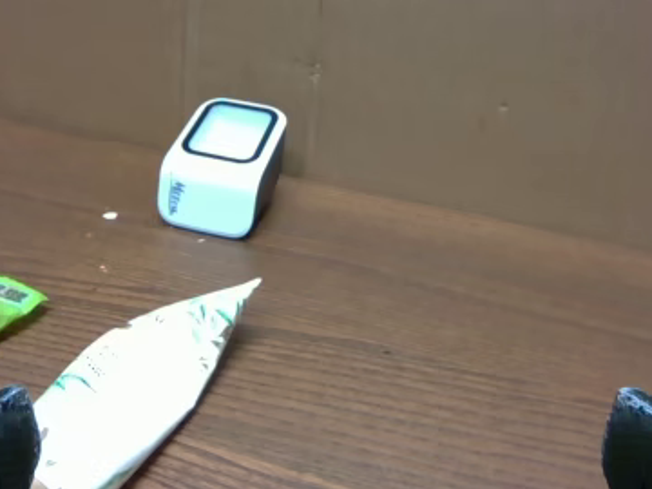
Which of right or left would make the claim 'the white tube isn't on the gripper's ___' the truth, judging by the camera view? Right
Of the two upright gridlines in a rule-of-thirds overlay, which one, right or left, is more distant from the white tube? Right
